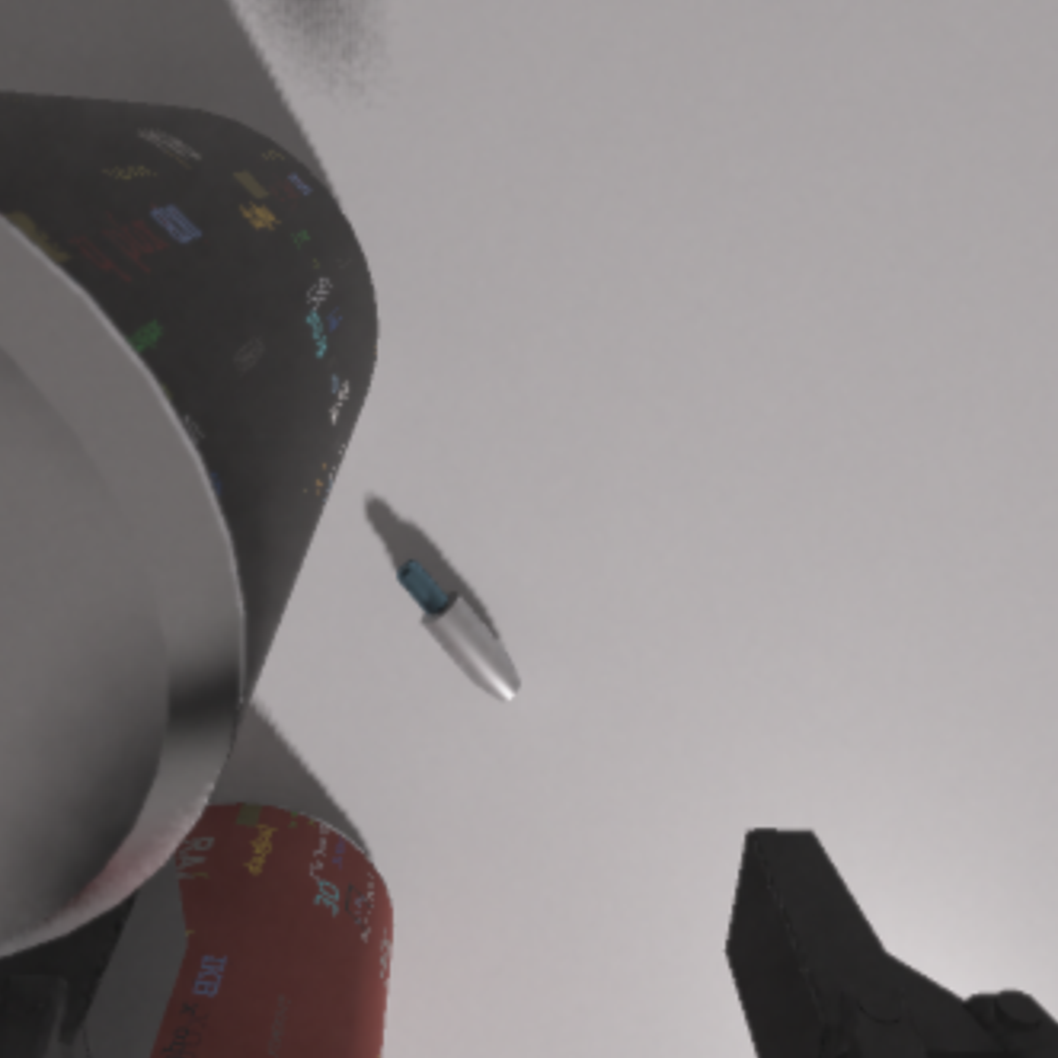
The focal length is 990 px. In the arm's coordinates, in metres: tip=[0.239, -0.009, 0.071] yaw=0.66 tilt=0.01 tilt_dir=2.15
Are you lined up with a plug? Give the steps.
Plug: pixel (461, 634)
Where the gripper would land: (461, 659)
Gap right in the picture ~ 0.000 m
Gap up in the picture ~ 0.010 m
Picture right, in the arm's axes = (cos(yaw), sin(yaw)) = (cos(0.66), sin(0.66)) = (0.790, 0.613)
Picture up, in the arm's axes = (-sin(yaw), cos(yaw)) = (-0.613, 0.790)
Move = gap right * picture right + gap up * picture up = 0.000 * (0.790, 0.613) + 0.010 * (-0.613, 0.790) = (-0.006, 0.008) m
Target = tip + move = (0.239, -0.009) + (-0.006, 0.008) = (0.233, -0.001) m
Distance to move = sqrt((-0.006)**2 + 0.008**2) = 0.010 m
Lined up (within 0.02 m)? 0.010 < 0.02, so yes
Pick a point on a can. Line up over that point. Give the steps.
Can: pixel (263, 1034)
Where the gripper would land: (461, 659)
Gap right in the picture ~ -0.032 m
Gap up in the picture ~ -0.037 m
Picture right, in the arm's axes = (cos(yaw), sin(yaw)) = (cos(0.66), sin(0.66)) = (0.790, 0.613)
Picture up, in the arm's axes = (-sin(yaw), cos(yaw)) = (-0.613, 0.790)
Move = gap right * picture right + gap up * picture up = -0.032 * (0.790, 0.613) + (-0.037) * (-0.613, 0.790) = (-0.003, -0.049) m
Target = tip + move = (0.239, -0.009) + (-0.003, -0.049) = (0.236, -0.058) m
Distance to move = sqrt((-0.003)**2 + (-0.049)**2) = 0.049 m
Lined up already (within 0.02 m)? 0.049 >= 0.02, so no
